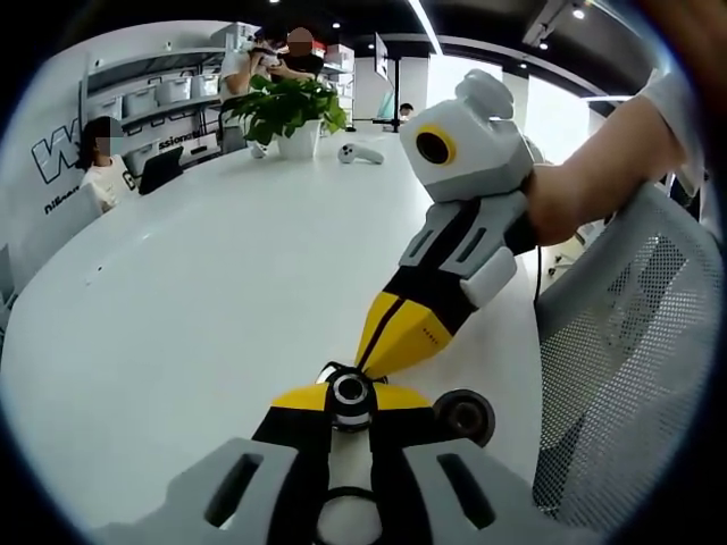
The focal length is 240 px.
- From the camera's point of view, is the wheel located at 350,387 more than 17 centimetres away? (yes/no)
- No
- What's the z-distance of the point at 422,385 from the camera, in centimetres?
- 14.5 centimetres
- Between the point at 398,220 and the wheel located at 350,387, how far is it, in centimetres?
- 25.8 centimetres
- Taking the point at 471,233 as the closer one, how much farther is the point at 226,237, in centimetres?
- 16.9 centimetres
- Guess how far the point at 469,396 is from the lens. In centimetres, please.
- 11.7 centimetres
- What's the additional depth of the point at 398,220 compared with the point at 475,411, in centimetres?
- 22.3 centimetres
- Work out how far the point at 394,262 is from the camera's viewpoint. In centimetres, please.
- 25.2 centimetres
- How far would I have to move to get from the point at 475,411 to the point at 226,237 in a straight line, in centimetres?
- 33.7 centimetres
